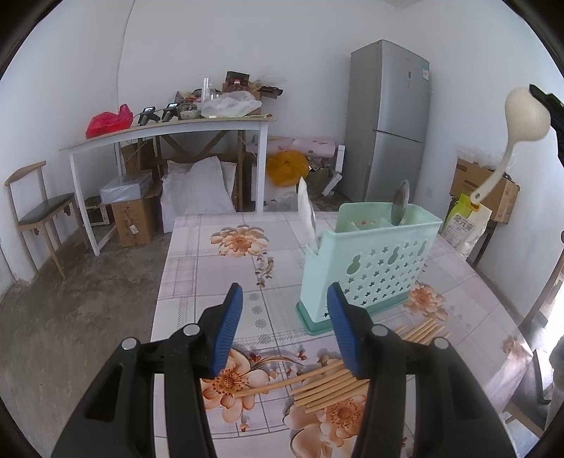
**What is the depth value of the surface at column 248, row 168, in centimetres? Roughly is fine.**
171cm.

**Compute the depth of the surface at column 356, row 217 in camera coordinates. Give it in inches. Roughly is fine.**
10in.

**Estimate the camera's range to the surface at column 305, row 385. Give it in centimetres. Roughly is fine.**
19cm.

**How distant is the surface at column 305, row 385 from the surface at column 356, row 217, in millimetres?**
209mm.

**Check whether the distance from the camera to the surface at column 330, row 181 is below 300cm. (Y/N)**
Y.

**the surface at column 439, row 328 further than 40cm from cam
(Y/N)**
N.

